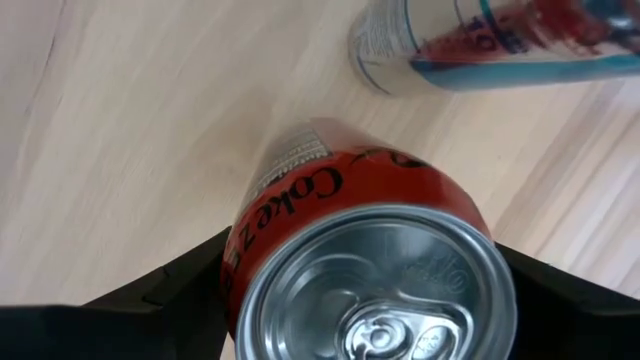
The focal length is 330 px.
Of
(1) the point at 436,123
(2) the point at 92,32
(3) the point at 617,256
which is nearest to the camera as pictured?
(2) the point at 92,32

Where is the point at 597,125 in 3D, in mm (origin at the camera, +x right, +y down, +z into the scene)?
(219, -44, 251)

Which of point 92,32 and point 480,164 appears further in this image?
point 480,164

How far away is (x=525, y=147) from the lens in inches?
9.68

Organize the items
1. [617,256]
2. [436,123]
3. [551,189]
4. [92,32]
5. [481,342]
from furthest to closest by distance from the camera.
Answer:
[617,256] → [551,189] → [436,123] → [92,32] → [481,342]

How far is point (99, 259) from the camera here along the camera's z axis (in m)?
0.169

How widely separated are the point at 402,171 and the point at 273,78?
4.66 inches

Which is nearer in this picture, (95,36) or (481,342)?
(481,342)

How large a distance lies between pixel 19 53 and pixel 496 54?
0.197 m

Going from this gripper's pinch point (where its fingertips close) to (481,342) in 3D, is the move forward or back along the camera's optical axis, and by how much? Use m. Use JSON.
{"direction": "back", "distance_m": 0.045}

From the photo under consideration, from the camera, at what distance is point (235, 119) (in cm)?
16.6

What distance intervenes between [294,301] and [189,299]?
26mm

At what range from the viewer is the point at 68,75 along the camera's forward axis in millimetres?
151

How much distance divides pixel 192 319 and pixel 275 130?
0.115 meters

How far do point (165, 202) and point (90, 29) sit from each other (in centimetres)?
8.8

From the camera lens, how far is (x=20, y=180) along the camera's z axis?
156 mm

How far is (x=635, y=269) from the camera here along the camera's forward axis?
0.950 feet

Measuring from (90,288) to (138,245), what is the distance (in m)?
0.035

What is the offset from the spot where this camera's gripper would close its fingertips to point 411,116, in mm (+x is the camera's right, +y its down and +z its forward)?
(42, -55, 72)

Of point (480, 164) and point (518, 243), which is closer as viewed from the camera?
point (480, 164)

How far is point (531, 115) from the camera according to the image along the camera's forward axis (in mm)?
241

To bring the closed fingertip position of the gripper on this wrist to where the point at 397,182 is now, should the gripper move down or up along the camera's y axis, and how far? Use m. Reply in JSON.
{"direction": "up", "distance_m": 0.018}

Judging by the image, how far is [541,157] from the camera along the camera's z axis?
25.0 cm

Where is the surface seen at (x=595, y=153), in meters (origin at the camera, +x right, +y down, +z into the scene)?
(0.222, -0.023, 0.257)

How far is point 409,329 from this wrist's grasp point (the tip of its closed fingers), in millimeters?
51

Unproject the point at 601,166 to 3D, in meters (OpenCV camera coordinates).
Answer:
(0.230, -0.012, 0.260)

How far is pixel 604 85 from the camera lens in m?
0.245
